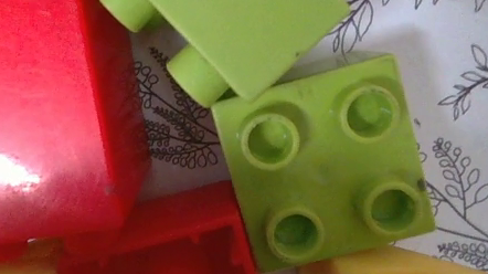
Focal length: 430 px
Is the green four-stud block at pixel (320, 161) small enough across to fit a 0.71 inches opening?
No
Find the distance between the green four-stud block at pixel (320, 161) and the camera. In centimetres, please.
It's about 7.1 centimetres away.
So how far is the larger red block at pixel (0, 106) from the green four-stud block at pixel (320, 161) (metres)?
I get 0.050 metres.
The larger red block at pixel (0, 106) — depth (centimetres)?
About 6.1 centimetres.
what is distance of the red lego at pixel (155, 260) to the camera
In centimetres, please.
Estimated at 7.4 centimetres.
